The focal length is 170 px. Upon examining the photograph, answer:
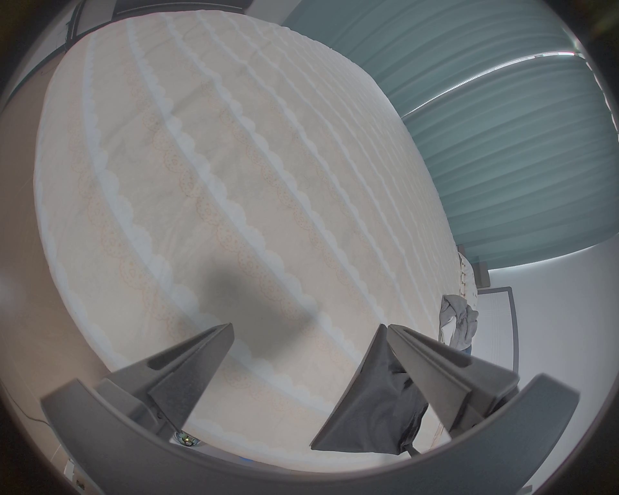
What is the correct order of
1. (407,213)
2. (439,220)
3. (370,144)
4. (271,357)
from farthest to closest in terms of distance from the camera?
(439,220) > (407,213) > (370,144) > (271,357)

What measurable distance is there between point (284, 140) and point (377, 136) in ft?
1.17

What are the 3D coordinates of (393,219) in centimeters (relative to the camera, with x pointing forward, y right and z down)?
(33.0, 18.0, -6.0)

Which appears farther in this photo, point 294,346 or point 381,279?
point 381,279

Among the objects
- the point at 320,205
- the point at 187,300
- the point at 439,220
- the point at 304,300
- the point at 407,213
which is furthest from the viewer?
the point at 439,220

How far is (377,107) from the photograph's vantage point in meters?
0.53

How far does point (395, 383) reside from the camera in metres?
0.22

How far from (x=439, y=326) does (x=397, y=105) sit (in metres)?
1.55

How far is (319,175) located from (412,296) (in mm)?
327

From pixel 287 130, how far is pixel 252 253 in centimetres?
17.2

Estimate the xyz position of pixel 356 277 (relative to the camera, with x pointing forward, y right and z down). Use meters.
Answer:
(0.222, 0.065, 0.041)

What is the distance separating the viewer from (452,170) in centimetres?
103.4

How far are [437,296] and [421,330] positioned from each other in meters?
0.21

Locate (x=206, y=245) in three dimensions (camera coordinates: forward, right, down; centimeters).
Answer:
(12.0, -8.1, -0.1)

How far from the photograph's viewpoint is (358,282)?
22.2cm

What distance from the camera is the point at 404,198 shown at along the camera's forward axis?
1.333 feet

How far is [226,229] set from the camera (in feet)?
0.44

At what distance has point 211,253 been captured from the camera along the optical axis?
12.2cm

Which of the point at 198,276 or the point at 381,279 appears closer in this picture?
the point at 198,276

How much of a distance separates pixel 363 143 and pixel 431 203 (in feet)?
1.92

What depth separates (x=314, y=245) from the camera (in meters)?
0.19

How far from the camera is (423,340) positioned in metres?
0.06

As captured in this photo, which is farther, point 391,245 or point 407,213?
point 407,213
